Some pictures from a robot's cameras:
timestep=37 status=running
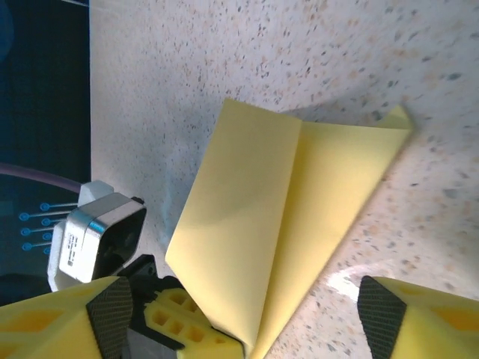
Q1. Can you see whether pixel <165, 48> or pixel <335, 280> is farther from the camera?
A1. pixel <165, 48>

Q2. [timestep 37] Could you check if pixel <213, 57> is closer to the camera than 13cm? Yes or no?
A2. no

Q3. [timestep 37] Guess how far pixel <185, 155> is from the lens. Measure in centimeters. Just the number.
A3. 26.2

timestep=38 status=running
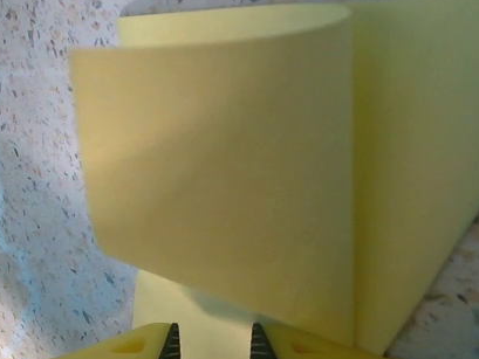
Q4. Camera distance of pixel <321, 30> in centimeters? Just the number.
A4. 6.2

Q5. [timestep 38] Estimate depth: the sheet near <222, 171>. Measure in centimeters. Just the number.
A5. 8.0

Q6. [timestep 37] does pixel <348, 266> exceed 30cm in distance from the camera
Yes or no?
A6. no

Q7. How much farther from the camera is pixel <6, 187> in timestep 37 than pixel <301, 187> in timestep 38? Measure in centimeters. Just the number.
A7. 53.8

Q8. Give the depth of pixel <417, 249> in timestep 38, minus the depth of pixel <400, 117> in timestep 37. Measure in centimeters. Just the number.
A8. -4.6

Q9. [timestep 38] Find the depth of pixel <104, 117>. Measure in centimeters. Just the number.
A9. 10.3

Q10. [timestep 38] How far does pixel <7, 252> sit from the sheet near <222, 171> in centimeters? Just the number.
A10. 13.1

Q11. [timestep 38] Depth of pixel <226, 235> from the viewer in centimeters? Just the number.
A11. 8.5

